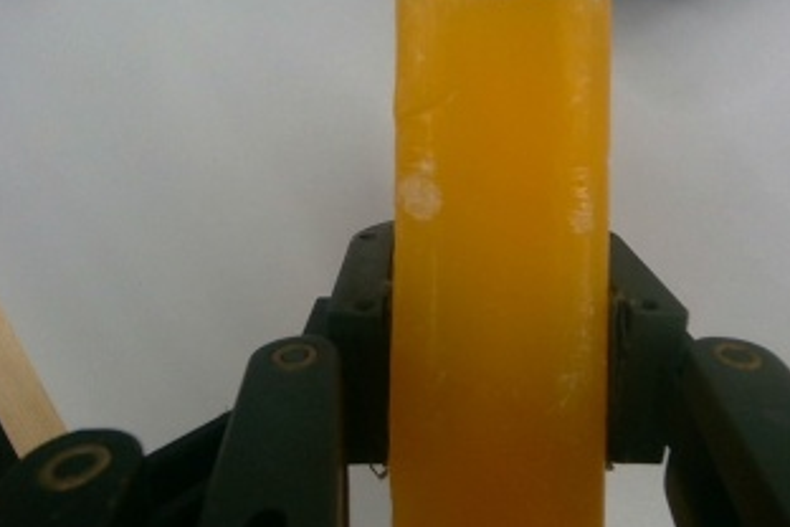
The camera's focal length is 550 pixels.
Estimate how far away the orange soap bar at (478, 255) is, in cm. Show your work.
Actual span ≈ 2.9 cm
Opposite edges: (397, 255), (607, 257)
Span in pixels = sqrt((607 - 397)^2 + (257 - 255)^2) = 210 px
Depth = focal length * actual span / span in pixels = 550 * 2.9 / 210 = 7.6 cm
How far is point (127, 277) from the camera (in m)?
0.202
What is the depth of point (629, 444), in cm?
7.7
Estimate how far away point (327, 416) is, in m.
0.061
